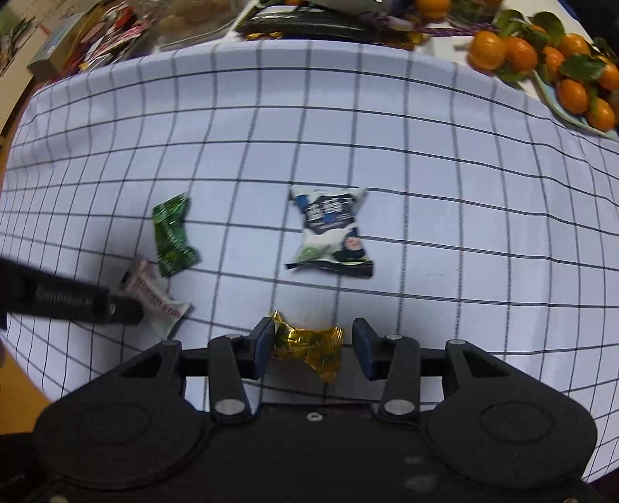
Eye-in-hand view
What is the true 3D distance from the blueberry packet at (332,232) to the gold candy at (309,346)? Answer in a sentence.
It's about 7 centimeters.

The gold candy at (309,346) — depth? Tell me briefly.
Close to 17 centimeters.

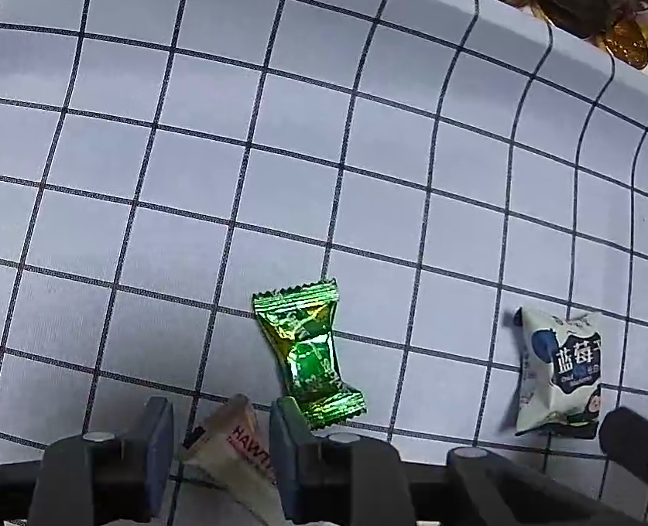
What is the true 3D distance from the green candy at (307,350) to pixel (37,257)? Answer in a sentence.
It's about 11 centimeters.

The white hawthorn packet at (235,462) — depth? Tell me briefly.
Close to 20 centimeters.

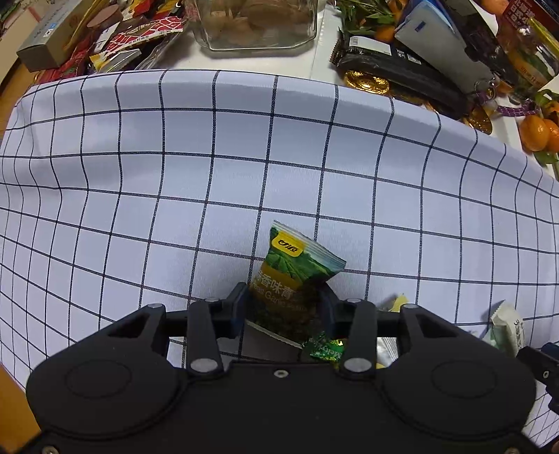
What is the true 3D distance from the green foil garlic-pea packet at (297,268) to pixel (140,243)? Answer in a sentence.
It's about 12 centimeters.

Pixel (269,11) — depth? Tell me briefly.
Close to 17 centimeters.

